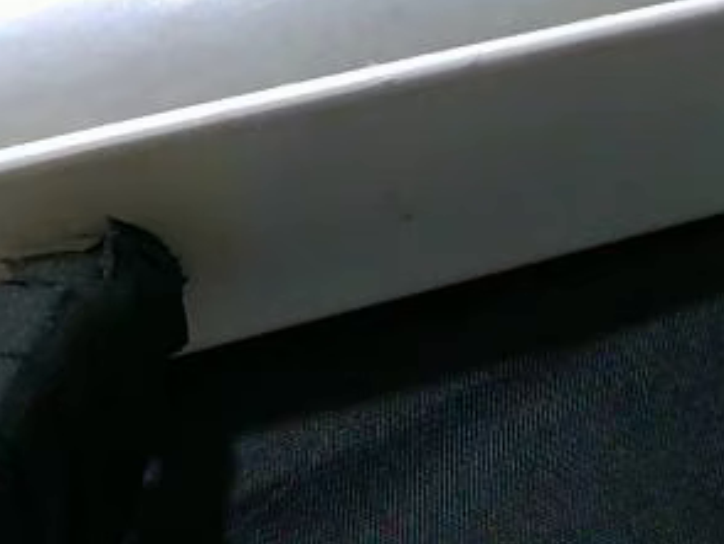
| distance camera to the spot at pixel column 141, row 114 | 3.4 in |
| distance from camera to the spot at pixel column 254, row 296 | 4.1 in |
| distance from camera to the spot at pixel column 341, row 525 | 4.3 in |
